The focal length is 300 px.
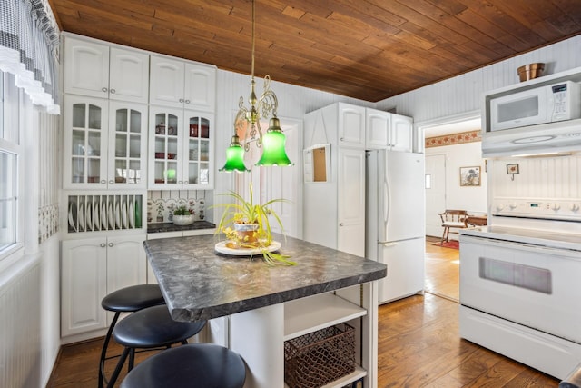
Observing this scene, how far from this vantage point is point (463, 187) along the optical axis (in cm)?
701

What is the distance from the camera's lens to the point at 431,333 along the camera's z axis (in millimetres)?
2662

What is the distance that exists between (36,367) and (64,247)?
0.96m

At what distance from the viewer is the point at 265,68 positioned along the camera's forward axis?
3.18m

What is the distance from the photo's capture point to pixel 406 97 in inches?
155

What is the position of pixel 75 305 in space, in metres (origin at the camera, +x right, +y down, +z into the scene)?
(-1.75, 0.91, 2.42)

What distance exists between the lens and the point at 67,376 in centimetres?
205

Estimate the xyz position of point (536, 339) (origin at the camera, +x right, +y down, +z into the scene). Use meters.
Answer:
(1.71, 1.01, 2.07)

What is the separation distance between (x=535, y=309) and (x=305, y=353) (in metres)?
1.80

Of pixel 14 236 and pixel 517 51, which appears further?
pixel 517 51

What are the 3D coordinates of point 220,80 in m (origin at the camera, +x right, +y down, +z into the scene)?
(-0.76, -1.22, 3.19)

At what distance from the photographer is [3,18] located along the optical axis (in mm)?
1048

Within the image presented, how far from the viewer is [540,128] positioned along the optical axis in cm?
229

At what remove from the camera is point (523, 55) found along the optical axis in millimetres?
2832

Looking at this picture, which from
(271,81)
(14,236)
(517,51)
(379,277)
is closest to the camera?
(379,277)

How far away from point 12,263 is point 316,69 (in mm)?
2927

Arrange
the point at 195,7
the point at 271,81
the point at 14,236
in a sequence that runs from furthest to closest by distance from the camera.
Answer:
1. the point at 271,81
2. the point at 195,7
3. the point at 14,236

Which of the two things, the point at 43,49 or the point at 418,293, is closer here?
the point at 43,49

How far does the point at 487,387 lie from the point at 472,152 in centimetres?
613

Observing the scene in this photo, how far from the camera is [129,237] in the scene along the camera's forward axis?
103 inches

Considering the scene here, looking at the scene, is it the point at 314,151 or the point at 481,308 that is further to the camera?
the point at 314,151

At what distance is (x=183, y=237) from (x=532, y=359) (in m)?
2.63

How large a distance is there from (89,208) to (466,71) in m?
4.00
